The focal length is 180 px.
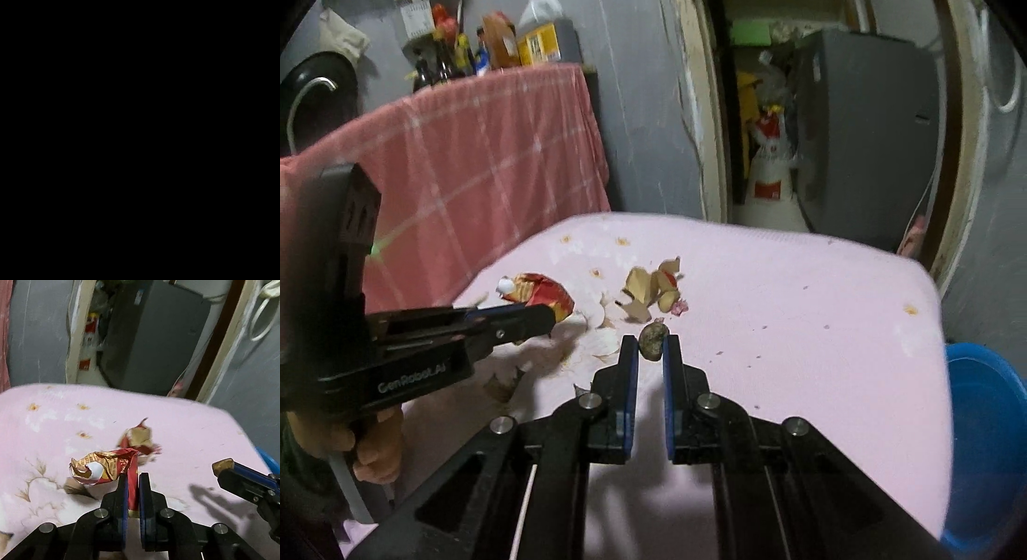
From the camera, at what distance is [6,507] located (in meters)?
0.10

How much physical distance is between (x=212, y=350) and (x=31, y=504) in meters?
0.99

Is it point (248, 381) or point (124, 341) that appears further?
point (124, 341)

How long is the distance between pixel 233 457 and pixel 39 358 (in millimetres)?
606

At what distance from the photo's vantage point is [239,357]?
2.647 ft

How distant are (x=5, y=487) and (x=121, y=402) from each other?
0.648 feet

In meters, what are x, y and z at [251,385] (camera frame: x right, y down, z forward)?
(0.589, -0.193, 0.792)

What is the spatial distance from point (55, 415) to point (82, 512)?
123 mm

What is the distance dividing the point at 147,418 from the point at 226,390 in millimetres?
862

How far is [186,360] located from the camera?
1191 mm

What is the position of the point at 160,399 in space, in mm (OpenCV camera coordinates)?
(35, -37, 309)

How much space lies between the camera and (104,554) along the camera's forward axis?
0.10 m

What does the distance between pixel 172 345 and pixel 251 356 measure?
50.6cm

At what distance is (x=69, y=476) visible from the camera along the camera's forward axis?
0.14m

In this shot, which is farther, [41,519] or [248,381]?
[248,381]

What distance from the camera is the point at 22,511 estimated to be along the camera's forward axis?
3.93 inches

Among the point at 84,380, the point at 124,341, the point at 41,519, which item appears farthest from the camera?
the point at 84,380

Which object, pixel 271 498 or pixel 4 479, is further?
pixel 4 479

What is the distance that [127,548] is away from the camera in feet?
0.34

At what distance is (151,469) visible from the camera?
0.18 meters

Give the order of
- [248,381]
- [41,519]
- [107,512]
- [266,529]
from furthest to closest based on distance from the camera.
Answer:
[248,381] → [266,529] → [41,519] → [107,512]

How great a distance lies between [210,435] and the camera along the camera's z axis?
25.8 centimetres

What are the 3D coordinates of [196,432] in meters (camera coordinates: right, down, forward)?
(0.085, 0.018, 0.255)
